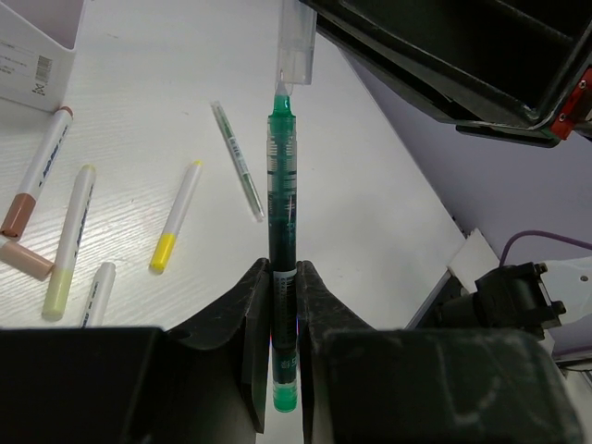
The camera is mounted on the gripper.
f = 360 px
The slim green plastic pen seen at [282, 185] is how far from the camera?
around 0.116 m
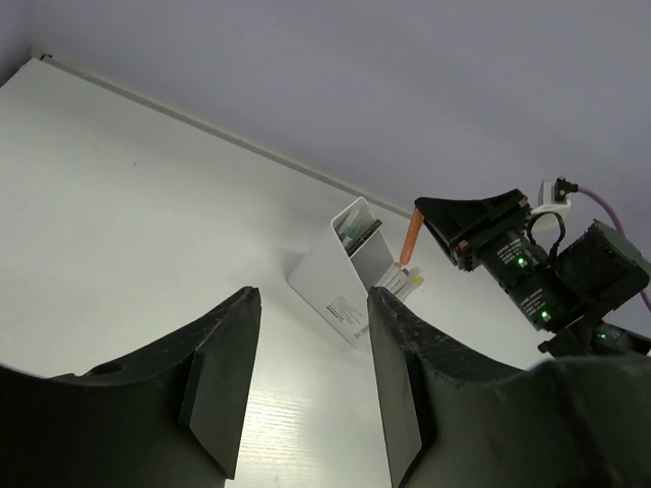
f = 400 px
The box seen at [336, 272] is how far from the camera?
around 0.513 m
